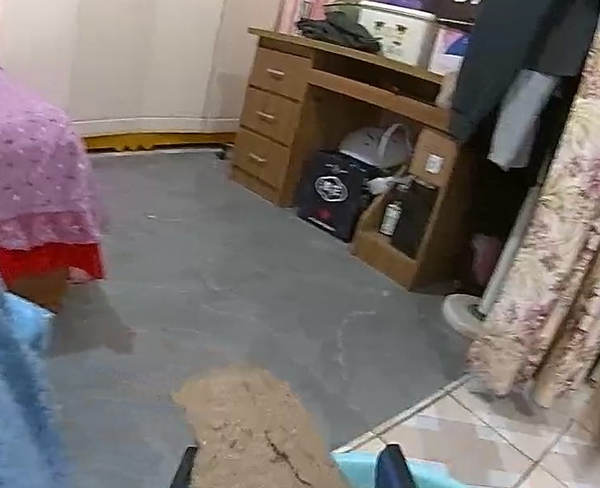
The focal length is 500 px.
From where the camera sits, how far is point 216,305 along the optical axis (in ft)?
4.420

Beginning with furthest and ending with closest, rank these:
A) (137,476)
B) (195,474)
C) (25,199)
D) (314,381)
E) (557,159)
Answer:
(314,381) → (557,159) → (25,199) → (137,476) → (195,474)

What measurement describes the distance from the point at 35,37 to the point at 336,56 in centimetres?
131.4

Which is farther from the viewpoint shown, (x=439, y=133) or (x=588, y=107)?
(x=439, y=133)

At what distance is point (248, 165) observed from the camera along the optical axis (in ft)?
7.485

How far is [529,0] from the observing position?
112.5cm

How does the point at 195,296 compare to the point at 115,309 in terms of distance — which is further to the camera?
the point at 195,296

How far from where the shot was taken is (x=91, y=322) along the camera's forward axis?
1154 millimetres

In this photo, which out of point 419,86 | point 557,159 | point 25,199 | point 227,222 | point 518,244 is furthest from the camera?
point 227,222

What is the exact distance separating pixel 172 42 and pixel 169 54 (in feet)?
0.205

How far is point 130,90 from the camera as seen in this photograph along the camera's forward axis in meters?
2.347

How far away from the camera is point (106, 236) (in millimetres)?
1575

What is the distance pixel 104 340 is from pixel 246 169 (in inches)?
52.52

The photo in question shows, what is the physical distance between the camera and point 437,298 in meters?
1.708

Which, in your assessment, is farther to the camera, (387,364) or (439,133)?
(439,133)

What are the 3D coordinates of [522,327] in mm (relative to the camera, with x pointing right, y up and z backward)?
(526, -179, -1098)

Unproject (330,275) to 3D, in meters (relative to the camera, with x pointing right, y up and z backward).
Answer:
(0.102, -0.104, -1.669)

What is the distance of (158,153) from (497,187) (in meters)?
1.688

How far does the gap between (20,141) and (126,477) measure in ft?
2.226

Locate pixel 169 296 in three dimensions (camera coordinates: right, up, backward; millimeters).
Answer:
(-355, -136, -1340)

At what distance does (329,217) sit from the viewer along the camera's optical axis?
199.8 centimetres

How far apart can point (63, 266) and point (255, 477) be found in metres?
1.072

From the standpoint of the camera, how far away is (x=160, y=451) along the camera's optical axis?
848mm
